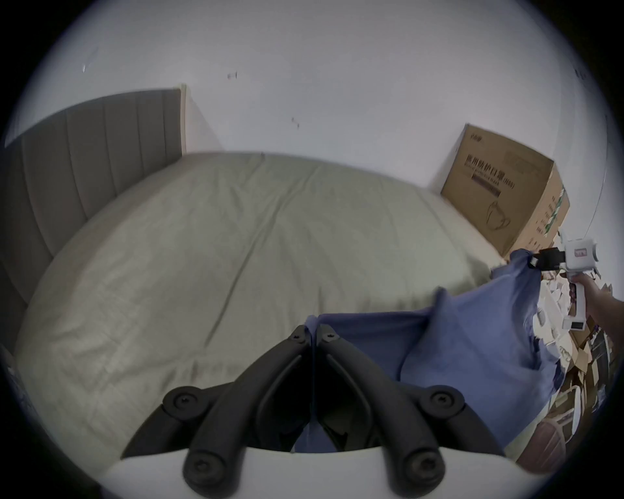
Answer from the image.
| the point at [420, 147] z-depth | 0.794 metres. |
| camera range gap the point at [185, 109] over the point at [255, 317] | 0.398 metres. |
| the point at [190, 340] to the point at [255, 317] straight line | 0.084 metres. |
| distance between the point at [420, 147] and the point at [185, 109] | 1.258 metres. |
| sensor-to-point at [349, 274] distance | 0.286 metres. |
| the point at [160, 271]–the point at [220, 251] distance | 0.104 metres. |
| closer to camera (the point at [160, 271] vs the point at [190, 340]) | The point at [190, 340]. |
